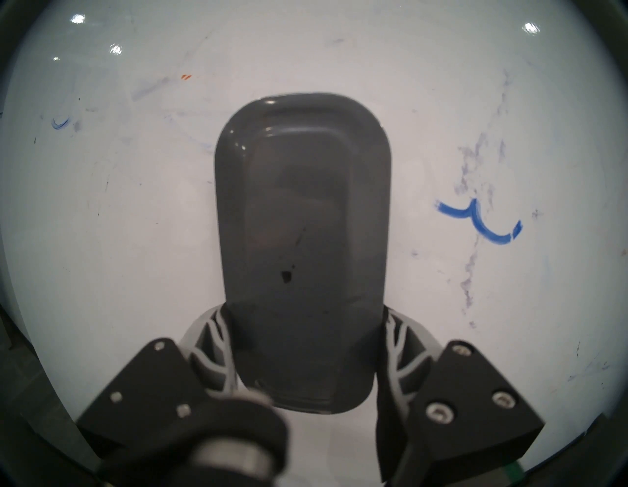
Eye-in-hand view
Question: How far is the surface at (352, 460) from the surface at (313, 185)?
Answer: ~191 mm

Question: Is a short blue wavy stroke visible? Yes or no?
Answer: yes

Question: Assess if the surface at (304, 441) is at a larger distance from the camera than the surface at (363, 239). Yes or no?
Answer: yes

